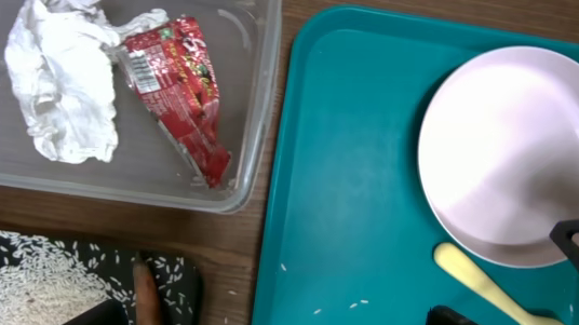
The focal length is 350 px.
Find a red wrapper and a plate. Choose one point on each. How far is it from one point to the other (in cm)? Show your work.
Red wrapper: pixel (172, 80), depth ≈ 27.9 cm
Plate: pixel (520, 141), depth ≈ 31.2 cm
Difference in the image plane ≈ 30.4 cm
Depth difference = 31.2 - 27.9 = 3.3 cm
Straight-line distance = √(difference in the image plane² + depth difference²) = √(30.4² + 3.3²) = 30.6 cm
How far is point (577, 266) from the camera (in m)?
0.239
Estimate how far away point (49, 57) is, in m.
0.253
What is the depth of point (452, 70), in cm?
31.1
